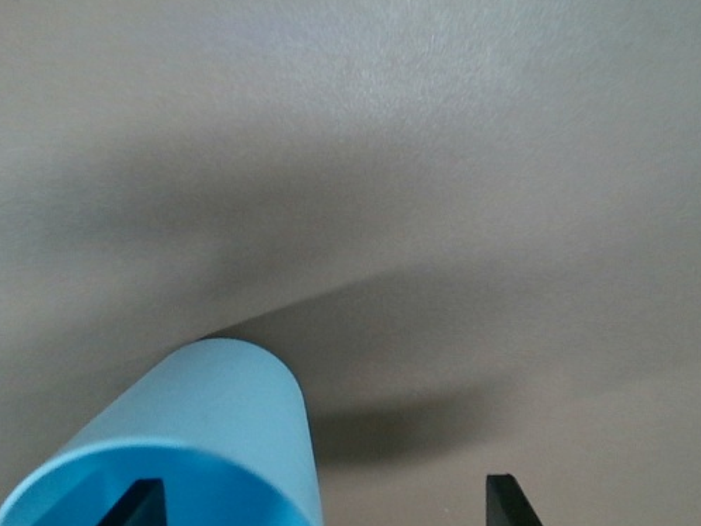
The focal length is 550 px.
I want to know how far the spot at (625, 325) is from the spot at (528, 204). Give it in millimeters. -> 60mm
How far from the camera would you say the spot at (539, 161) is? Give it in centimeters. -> 18.1cm
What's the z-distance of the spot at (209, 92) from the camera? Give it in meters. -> 0.174m
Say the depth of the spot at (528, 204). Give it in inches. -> 7.3in
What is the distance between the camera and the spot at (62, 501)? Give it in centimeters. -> 14.4cm
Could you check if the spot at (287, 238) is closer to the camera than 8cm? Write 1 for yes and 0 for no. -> 0
